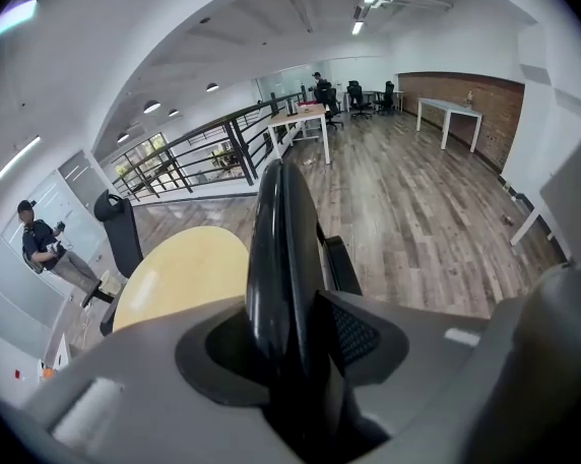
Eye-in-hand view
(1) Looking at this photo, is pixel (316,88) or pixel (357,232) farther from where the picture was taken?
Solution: Pixel (316,88).
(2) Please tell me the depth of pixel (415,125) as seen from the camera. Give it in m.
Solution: 2.70 metres.
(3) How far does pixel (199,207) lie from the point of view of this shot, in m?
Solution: 2.12 metres.
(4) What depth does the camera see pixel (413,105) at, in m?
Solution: 3.04 metres.
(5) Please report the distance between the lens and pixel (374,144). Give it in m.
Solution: 2.27 metres.
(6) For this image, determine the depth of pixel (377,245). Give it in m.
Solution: 1.10 metres.
